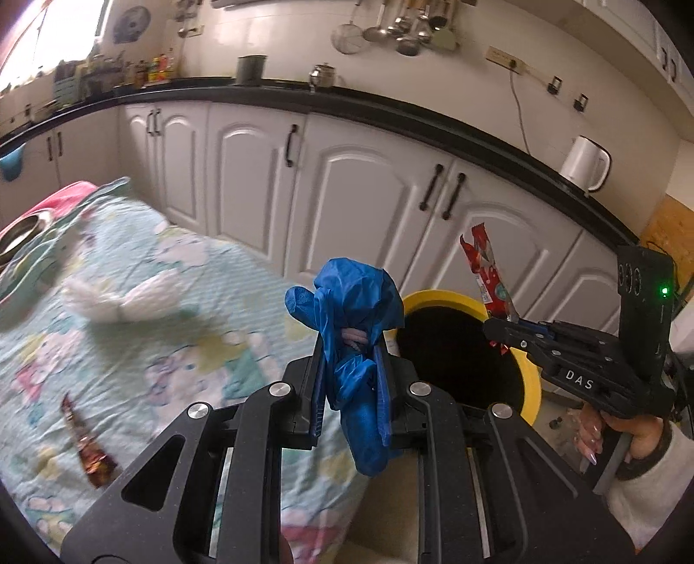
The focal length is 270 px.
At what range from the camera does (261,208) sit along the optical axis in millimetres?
839

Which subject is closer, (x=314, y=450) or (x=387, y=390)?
(x=387, y=390)

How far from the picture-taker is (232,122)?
0.694 metres

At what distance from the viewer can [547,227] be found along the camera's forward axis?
0.527 m

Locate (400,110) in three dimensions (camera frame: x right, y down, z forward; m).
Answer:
(0.225, -0.693, 0.946)

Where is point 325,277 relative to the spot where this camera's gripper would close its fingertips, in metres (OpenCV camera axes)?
(-0.009, -0.034, -0.008)

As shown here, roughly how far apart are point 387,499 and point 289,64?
5.041 ft

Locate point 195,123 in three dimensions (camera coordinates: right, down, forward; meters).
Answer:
(-0.547, -0.553, 0.739)

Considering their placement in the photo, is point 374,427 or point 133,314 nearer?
point 374,427

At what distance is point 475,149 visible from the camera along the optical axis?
1.649 feet

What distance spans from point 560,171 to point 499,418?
1246 millimetres

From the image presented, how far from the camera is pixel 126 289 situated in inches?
8.66

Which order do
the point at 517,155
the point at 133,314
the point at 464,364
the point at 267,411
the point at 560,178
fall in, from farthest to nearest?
the point at 517,155 → the point at 560,178 → the point at 464,364 → the point at 133,314 → the point at 267,411

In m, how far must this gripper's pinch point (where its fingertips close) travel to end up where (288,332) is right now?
0.128

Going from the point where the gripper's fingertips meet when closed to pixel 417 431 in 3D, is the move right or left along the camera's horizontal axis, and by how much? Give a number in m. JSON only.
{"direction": "right", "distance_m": 0.021}

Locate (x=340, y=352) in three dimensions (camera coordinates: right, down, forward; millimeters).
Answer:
(-3, 32, 109)

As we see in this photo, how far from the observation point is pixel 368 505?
0.189m

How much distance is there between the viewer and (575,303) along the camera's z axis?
583mm

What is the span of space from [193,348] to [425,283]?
2.195 feet

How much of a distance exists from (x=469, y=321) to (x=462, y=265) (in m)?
0.294

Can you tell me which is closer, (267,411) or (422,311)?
(267,411)

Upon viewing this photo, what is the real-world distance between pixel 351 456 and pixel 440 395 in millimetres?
134

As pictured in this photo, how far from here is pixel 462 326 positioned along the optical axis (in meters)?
0.438

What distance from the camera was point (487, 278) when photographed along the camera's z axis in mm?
179

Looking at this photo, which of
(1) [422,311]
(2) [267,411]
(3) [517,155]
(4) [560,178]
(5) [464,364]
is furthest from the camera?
(3) [517,155]

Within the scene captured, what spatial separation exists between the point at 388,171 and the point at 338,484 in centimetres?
64.1

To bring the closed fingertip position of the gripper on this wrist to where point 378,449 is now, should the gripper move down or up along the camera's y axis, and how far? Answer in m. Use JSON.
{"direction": "down", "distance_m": 0.029}
